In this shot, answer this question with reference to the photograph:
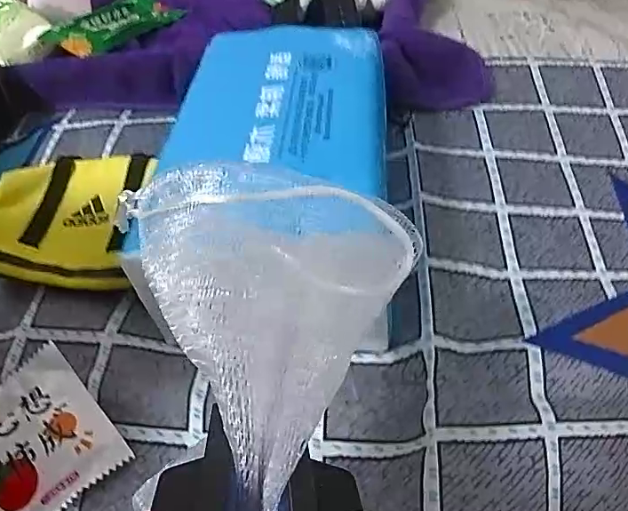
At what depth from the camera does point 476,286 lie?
0.218 meters

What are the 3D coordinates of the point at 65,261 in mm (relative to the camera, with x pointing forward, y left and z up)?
(229, 112, -2)

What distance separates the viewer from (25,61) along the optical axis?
33.3 cm

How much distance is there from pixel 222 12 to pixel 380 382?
0.335 meters

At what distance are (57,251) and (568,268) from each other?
0.761ft

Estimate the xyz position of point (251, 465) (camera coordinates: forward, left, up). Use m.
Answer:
(0.089, 0.010, -0.036)

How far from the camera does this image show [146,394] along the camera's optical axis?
19.6 centimetres

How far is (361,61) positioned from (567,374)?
15.7 centimetres

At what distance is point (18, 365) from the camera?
205 mm

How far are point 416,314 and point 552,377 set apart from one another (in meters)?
0.059

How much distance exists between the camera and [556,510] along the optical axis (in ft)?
0.497

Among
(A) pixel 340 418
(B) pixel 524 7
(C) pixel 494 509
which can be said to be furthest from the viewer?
(B) pixel 524 7

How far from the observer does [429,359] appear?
0.195m

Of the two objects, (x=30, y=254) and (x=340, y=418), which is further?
(x=30, y=254)

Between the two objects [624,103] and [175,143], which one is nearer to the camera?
[175,143]

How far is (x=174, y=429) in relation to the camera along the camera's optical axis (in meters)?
0.187

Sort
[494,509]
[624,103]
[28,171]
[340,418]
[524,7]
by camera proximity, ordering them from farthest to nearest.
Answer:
[524,7] → [624,103] → [28,171] → [340,418] → [494,509]

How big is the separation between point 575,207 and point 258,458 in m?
0.219

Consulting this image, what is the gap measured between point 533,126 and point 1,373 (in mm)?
297

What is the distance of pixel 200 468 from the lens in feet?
0.282

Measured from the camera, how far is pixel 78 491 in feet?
0.559

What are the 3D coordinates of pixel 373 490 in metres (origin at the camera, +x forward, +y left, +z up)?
(0.166, -0.021, -0.075)

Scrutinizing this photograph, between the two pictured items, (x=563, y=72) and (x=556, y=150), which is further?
(x=563, y=72)
